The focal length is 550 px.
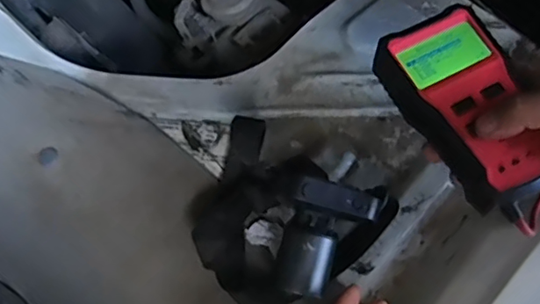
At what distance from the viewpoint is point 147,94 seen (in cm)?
51.8

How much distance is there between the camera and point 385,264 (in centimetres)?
44.4

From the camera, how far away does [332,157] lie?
1.571 ft

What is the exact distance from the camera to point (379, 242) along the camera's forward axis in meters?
0.45

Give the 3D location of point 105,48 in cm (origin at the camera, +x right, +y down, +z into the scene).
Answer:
(-18.1, -11.5, 66.4)

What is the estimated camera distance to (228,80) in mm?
509

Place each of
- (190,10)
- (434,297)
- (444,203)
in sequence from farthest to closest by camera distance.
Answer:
1. (190,10)
2. (444,203)
3. (434,297)

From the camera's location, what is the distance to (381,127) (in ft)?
1.61

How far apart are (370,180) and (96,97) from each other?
25.5cm

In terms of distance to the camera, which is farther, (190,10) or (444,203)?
(190,10)

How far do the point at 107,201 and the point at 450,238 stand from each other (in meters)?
0.29

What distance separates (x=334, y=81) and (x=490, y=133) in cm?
18.7

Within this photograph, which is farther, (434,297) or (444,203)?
(444,203)

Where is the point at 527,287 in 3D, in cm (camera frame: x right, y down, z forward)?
(19.6, 10.3, 38.6)

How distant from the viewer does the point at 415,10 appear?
1.726 feet

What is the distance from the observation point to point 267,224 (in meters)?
0.46

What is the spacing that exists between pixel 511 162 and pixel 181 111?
28.9 cm

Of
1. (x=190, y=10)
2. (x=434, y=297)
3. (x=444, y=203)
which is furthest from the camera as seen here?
(x=190, y=10)

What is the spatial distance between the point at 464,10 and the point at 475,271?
0.20m

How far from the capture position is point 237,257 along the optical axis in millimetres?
441

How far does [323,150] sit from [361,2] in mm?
163

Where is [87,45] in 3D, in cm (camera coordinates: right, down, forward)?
(-17.1, -10.1, 56.4)
